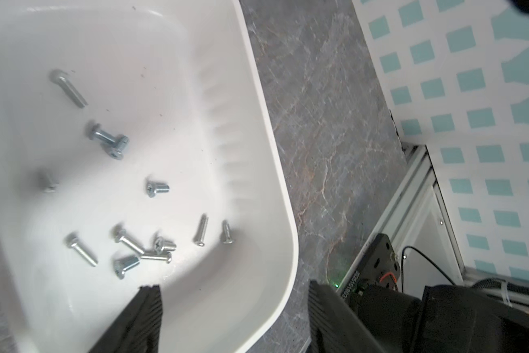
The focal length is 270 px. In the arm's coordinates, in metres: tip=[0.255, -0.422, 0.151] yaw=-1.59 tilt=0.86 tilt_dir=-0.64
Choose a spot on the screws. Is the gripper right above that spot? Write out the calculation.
Screws: pixel (128, 242)
Where the gripper would land: (138, 255)
Gap right in the image ≈ -0.008 m
Gap up in the image ≈ 0.009 m
Image right, in the arm's axes = (cos(yaw), sin(yaw)) = (cos(-1.59), sin(-1.59)) = (-0.019, -1.000)
Image up, in the arm's axes = (-sin(yaw), cos(yaw)) = (1.000, -0.019)
Move = gap right × image right + gap up × image up = -0.008 × (-0.019, -1.000) + 0.009 × (1.000, -0.019) = (0.009, 0.008) m
Target = tip + move = (0.255, -0.422) + (0.009, 0.008) = (0.264, -0.414) m
Length of the move = √(0.009² + 0.008²) = 0.012 m
Lined up (within 0.02 m)? 0.012 < 0.02, so yes
